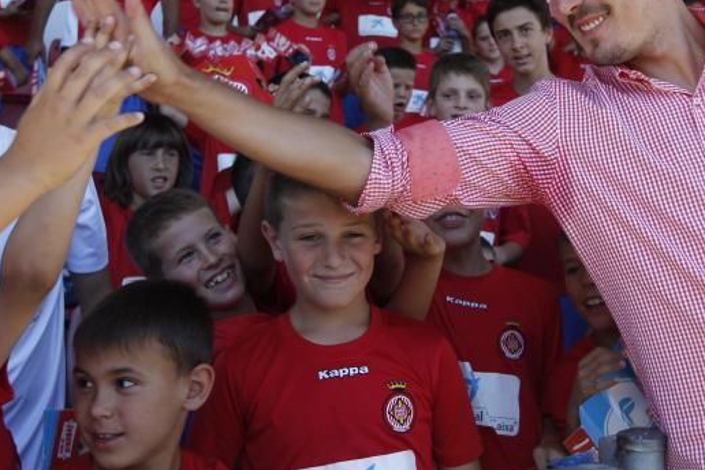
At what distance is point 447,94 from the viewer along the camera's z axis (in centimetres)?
386

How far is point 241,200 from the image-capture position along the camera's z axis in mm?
3465

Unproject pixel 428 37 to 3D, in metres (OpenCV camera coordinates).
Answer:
(0.54, -1.42, 7.59)

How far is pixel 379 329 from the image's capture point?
218 cm

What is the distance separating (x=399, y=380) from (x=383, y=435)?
0.12 meters

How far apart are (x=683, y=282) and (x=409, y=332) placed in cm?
73

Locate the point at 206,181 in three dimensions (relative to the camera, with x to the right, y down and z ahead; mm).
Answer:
(-589, -224, 4436)

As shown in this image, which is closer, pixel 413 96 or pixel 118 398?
pixel 118 398

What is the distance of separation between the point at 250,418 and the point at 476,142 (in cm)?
78

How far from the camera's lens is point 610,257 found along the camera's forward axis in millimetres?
1668

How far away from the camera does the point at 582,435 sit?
6.50ft

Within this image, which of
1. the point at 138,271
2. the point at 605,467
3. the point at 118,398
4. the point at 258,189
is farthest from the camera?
the point at 138,271

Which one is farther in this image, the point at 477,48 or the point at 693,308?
the point at 477,48

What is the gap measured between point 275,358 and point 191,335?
18cm

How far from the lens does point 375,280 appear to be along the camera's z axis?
7.97 ft

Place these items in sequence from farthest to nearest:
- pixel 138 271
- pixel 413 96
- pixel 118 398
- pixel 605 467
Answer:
pixel 413 96 → pixel 138 271 → pixel 118 398 → pixel 605 467

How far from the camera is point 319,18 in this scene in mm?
7164

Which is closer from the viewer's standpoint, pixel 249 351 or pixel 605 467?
pixel 605 467

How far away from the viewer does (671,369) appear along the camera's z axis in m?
1.62

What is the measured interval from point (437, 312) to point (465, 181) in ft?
3.62

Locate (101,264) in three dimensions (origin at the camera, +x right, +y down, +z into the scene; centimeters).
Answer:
(-72, 8, 320)

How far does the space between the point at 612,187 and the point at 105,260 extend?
1.94m

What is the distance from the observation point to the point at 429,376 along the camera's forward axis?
85.2 inches
